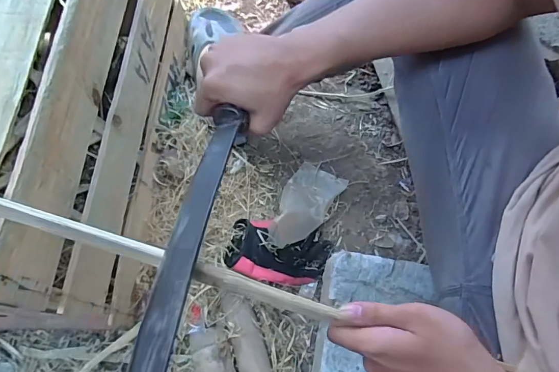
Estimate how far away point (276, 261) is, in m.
0.607
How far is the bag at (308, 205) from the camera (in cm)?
66.2
